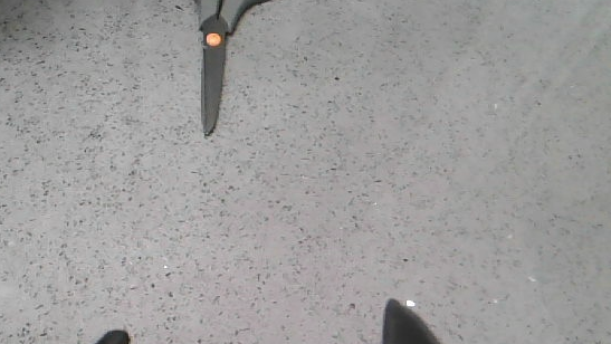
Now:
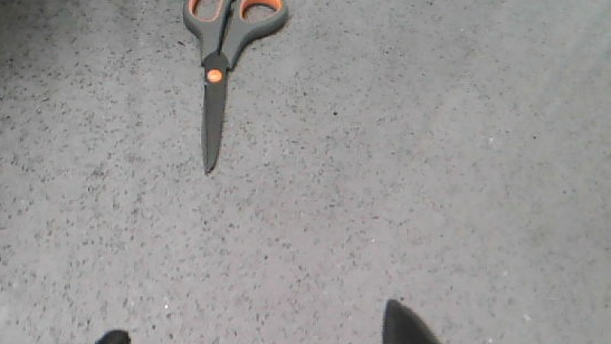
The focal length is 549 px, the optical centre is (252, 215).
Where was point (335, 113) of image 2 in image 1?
[337, 78]
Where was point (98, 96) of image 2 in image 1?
[95, 59]
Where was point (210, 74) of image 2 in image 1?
[209, 38]
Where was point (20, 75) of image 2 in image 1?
[14, 37]
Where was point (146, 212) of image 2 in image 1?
[144, 174]
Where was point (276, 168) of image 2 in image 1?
[277, 131]
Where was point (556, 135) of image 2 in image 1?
[561, 101]
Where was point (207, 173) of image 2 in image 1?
[206, 136]
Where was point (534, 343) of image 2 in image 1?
[539, 304]
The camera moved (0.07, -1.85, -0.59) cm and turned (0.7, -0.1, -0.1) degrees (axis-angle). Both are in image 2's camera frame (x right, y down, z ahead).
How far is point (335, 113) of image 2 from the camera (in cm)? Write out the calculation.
Match in image 1: (337, 78)
Lens distortion: small
Without the rotation = (337, 78) rotated by (-0.7, 0.1, 0.1) degrees = (338, 85)
Shift in y = 85 - 113 = -28 px
Pixels from centre = 85 - 215 = -130 px
Depth = (focal length * move down - pixels from centre * move ahead) / shift = (549 * (-1.85) - (-130) * (-0.59)) / (-28) = (-1015.65 - 76.7) / (-28) = -1092.35 / (-28) = 39.0 cm
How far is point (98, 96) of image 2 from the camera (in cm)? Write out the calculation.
Match in image 1: (95, 59)
Lens distortion: small
Without the rotation = (95, 59) rotated by (-0.7, 0.1, 0.1) degrees = (97, 66)
Shift in y = 66 - 96 = -30 px
Pixels from centre = 66 - 215 = -149 px
Depth = (focal length * move down - pixels from centre * move ahead) / shift = (549 * (-1.85) - (-149) * (-0.59)) / (-30) = (-1015.65 - 87.91) / (-30) = -1103.56 / (-30) = 36.8 cm
